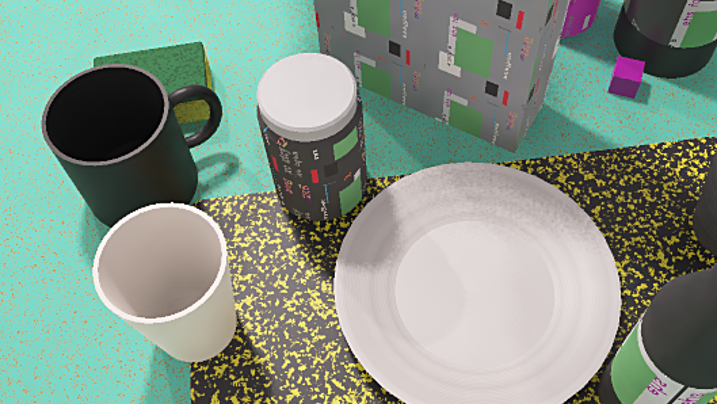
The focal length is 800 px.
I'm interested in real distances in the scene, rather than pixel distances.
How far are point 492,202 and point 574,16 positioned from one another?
7.64 inches

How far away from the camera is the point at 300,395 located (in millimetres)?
563

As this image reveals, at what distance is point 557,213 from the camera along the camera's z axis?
2.003ft

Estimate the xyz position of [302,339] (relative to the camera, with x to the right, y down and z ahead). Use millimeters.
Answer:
(-40, 101, 584)

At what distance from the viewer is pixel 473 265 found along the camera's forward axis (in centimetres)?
60.4

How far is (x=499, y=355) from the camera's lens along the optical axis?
567 millimetres

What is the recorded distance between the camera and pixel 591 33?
722mm

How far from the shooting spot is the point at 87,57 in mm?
732

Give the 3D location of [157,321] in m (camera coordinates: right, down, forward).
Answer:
(-0.120, 0.072, 0.481)

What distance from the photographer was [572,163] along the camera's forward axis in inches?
25.63

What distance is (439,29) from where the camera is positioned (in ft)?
1.919

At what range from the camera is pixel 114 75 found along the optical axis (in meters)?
0.606

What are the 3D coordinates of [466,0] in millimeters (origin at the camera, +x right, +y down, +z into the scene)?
(75, -139, 547)
